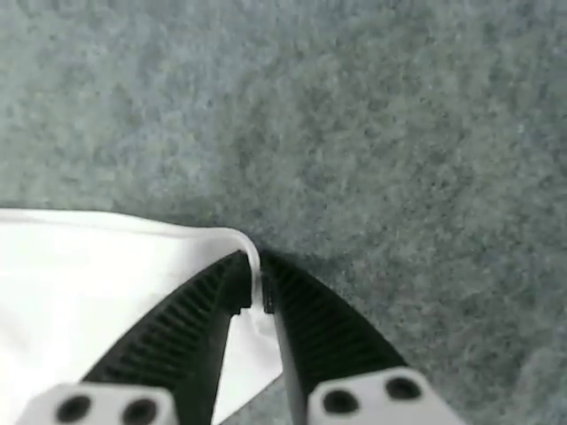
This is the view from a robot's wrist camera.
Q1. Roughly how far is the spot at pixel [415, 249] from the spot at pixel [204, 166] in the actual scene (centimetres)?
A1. 6.3 centimetres

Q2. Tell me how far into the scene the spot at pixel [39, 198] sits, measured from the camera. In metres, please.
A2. 0.113 metres

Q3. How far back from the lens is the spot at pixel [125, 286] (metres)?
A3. 0.118 metres

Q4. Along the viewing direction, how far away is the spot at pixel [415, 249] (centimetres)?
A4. 11.4 centimetres

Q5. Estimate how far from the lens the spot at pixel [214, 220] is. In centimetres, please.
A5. 11.3 centimetres

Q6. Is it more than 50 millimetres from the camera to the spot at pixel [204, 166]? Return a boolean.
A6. true

